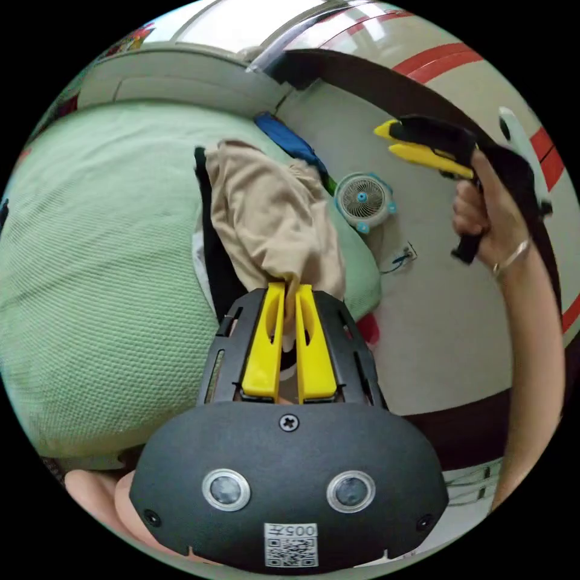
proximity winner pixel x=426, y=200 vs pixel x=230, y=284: Pixel x=230, y=284.
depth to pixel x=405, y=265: 84.6 cm.
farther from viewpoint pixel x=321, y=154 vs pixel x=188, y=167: Pixel x=321, y=154.
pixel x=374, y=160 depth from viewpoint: 75.6 cm.
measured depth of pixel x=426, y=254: 74.9 cm.
